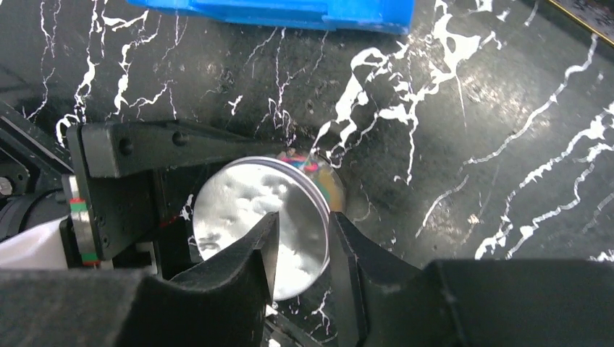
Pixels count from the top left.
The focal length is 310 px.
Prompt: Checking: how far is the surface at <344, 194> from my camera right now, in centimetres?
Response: The surface at <344, 194> sits about 22.4 cm away.

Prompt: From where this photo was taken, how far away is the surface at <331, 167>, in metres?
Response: Looks like 0.222 m.

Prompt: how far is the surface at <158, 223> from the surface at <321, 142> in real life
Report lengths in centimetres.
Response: It comes to 11.8 cm.

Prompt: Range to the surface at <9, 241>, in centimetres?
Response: Estimated at 12.3 cm.

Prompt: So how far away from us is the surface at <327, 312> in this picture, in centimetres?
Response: Somewhere near 25.6 cm.

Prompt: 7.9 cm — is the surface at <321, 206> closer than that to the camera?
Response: no

